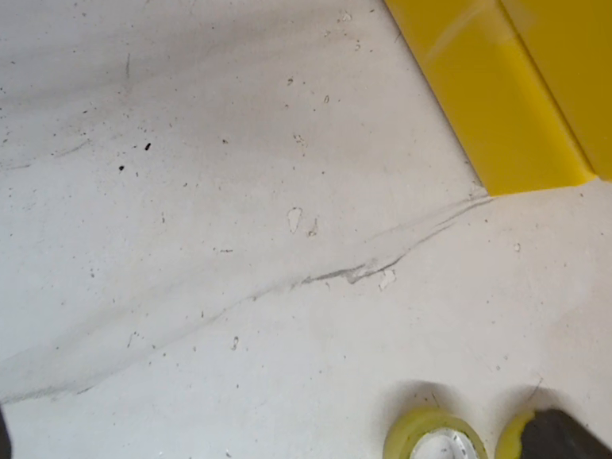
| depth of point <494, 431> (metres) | 0.296 |
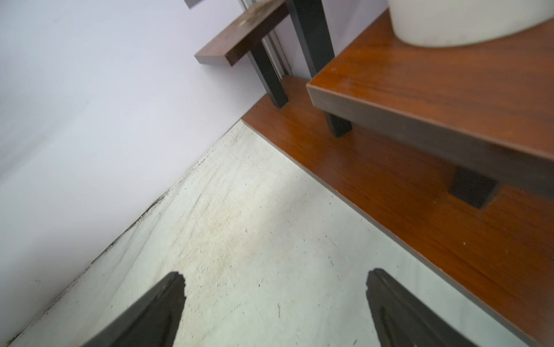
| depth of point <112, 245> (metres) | 0.435 |
